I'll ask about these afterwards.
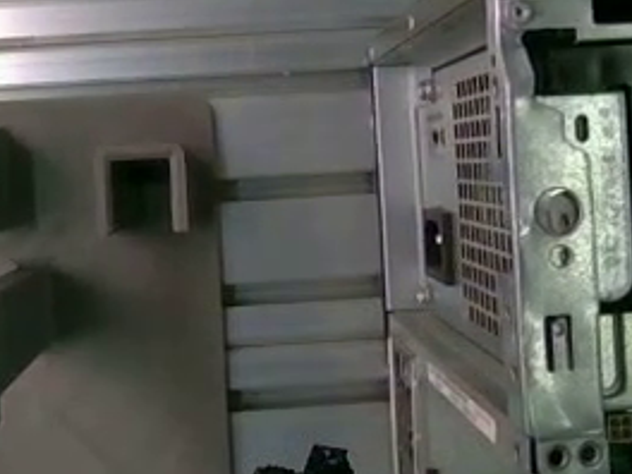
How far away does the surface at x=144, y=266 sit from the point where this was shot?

About 35.6 centimeters from the camera.

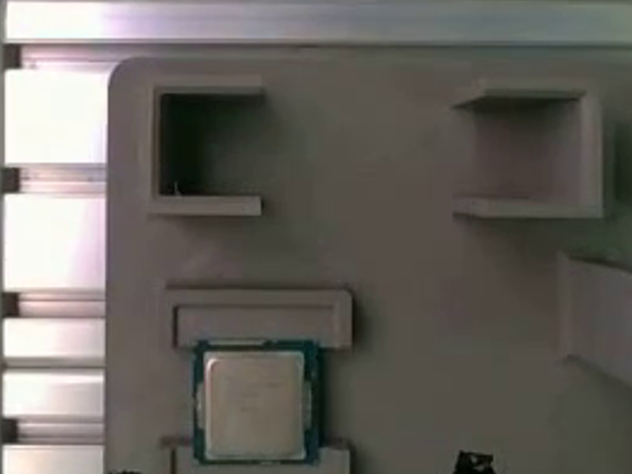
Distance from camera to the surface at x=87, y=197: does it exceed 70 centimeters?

No

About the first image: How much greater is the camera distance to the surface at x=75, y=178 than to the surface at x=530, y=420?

Something like 15.1 centimeters.

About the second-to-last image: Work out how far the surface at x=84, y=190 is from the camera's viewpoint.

Roughly 35.2 centimeters.

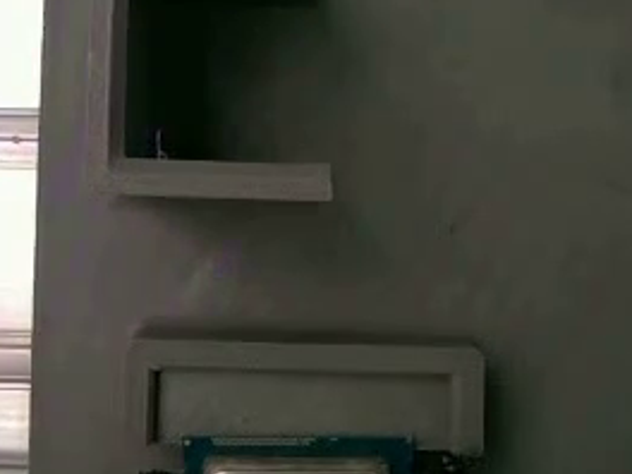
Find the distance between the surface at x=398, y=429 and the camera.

It's roughly 16.2 centimeters from the lens.

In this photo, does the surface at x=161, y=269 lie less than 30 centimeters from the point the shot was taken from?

Yes

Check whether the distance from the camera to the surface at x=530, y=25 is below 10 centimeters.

No

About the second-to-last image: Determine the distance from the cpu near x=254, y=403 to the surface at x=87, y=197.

Roughly 8.3 centimeters.

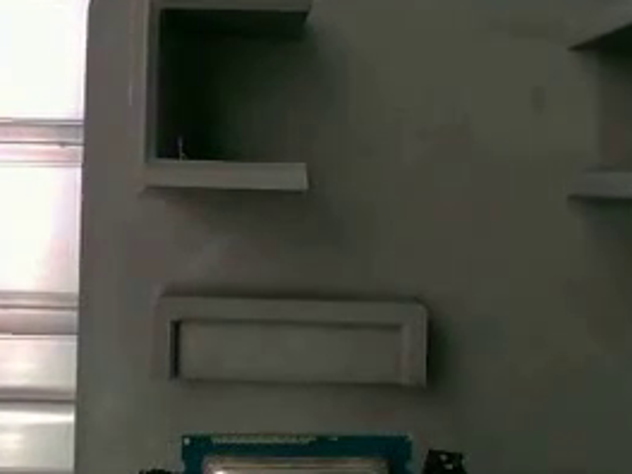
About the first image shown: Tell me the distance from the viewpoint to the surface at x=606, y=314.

Around 21.3 centimeters.

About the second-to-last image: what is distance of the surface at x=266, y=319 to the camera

16.8 centimeters, roughly.

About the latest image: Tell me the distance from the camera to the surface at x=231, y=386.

I'd say 21.4 centimeters.

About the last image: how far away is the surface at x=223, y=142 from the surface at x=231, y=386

Estimated: 5.4 centimeters.

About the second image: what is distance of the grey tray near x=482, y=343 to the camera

Approximately 30.7 centimeters.

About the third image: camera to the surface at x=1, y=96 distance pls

I'd estimate 16.8 centimeters.

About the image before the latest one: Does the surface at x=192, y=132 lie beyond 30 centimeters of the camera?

No

